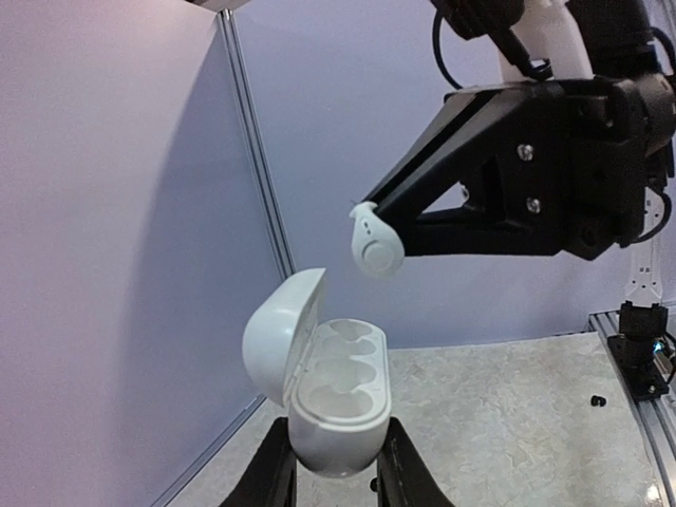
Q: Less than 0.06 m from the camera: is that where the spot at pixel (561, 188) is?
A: No.
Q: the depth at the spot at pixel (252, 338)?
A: About 8.2 cm.
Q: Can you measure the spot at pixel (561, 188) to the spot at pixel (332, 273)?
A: About 80.0 cm.
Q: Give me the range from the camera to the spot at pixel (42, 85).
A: About 38.4 cm.
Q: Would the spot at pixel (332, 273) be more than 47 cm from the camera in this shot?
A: Yes.
